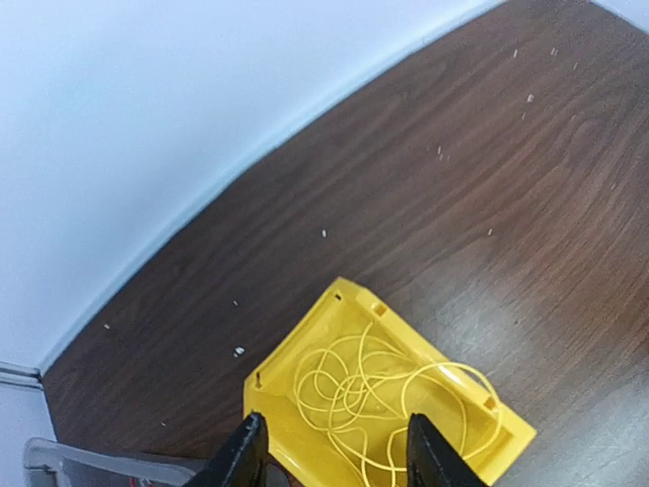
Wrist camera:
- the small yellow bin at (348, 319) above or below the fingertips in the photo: above
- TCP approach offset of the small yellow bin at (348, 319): 0.17 m
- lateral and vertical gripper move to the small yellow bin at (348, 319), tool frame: right by 0.01 m, down by 0.08 m
